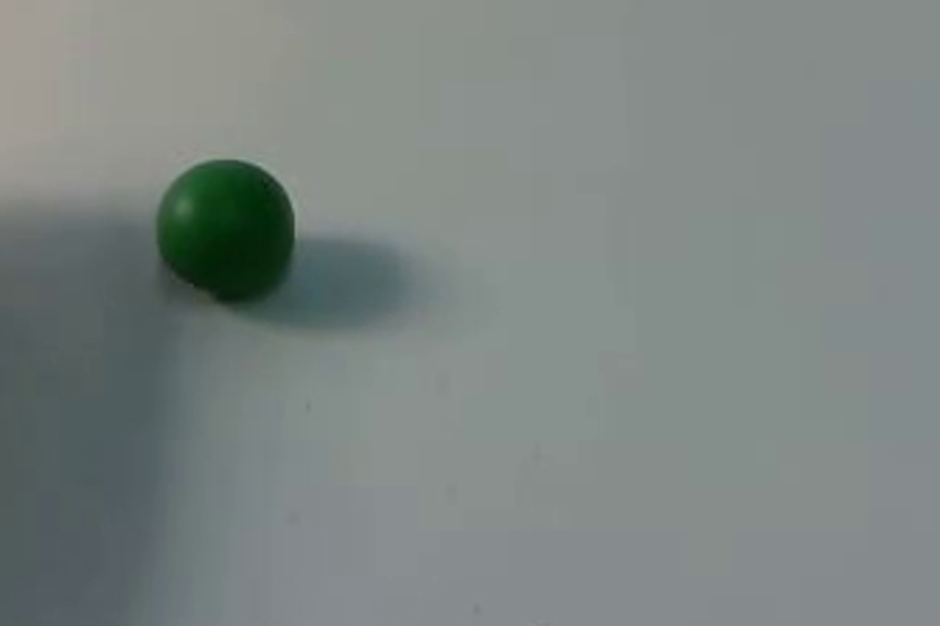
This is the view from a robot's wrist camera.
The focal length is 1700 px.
Input: What does the ball measure across? (in m) No need to be exact.
Output: Roughly 0.04 m
Input: Guess how far the ball is from the lens. (in m) No need to be exact.
Output: Roughly 0.53 m
